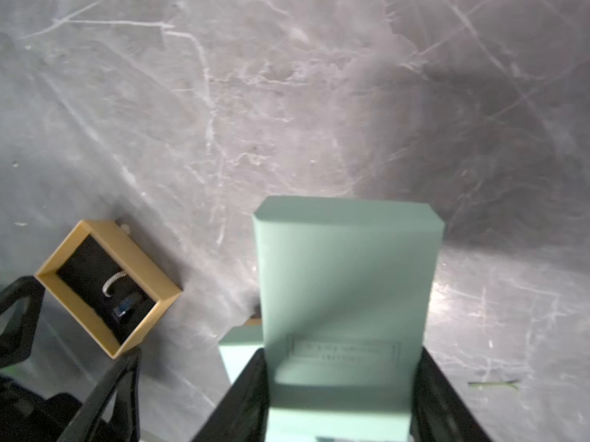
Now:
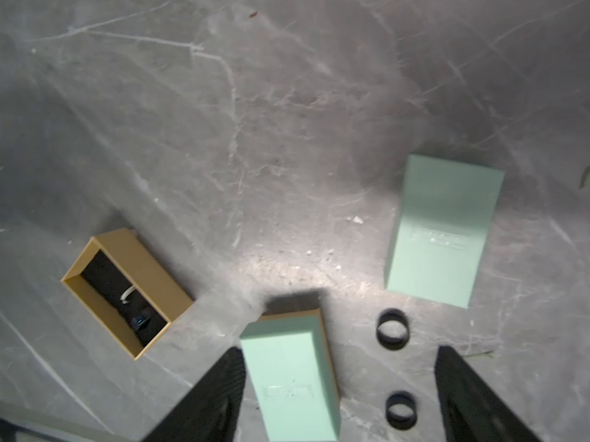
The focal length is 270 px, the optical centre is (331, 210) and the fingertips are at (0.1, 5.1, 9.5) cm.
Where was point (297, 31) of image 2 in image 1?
out of view
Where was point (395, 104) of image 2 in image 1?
[385, 71]
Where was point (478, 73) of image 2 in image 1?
[494, 19]
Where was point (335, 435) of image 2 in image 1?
out of view
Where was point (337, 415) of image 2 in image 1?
out of view
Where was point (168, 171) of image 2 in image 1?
[151, 163]
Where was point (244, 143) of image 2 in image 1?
[221, 130]
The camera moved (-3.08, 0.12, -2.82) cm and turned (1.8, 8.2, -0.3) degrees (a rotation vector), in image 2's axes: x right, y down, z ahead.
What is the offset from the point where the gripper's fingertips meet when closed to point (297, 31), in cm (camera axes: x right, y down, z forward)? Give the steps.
Match in image 1: out of view, so can't triangulate
Depth: about 16.3 cm
Right of the camera: about -2.0 cm
Down from the camera: about -10.1 cm
From the fingertips = (right, down, depth) - fingertips = (-2.0, -10.1, 16.3) - (0.1, 5.1, 9.5) = (-2.1, -15.2, 6.8) cm
Would closing now pinch that exact spot? no
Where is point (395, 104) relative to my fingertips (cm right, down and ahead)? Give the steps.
Match in image 1: (385, 71)
Lens distortion: small
With the camera's turn undone = (385, 71) rotated by (-1.8, -8.2, 0.3) degrees = (346, 84)
Shift in x = 346 - 395 = -49 px
Pixels from centre = 346 - 331 = 15 px
Depth = (focal length * move right - pixels from centre * move ahead) / shift = (270 * (-3.08) - 15 * (-2.82)) / (-49) = (-831.6 - (-42.3)) / (-49) = -789.3 / (-49) = 16.1 cm
Right of the camera: about 3.8 cm
Down from the camera: about -5.9 cm
From the fingertips = (right, down, depth) - fingertips = (3.8, -5.9, 16.1) - (0.1, 5.1, 9.5) = (3.7, -11.0, 6.6) cm
Would closing now pinch that exact spot? no
